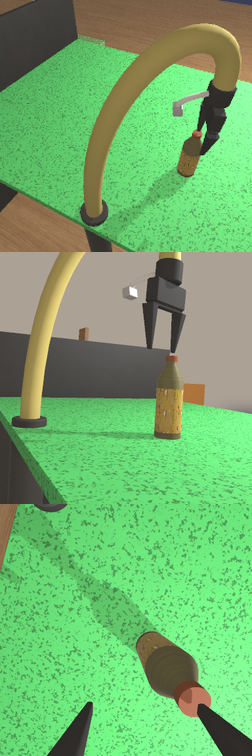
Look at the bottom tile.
Break down the path from the hand to the bottle into its three gripper-frame parts.
Answer:
right 3.6cm, up 1.3cm and forward 4.1cm
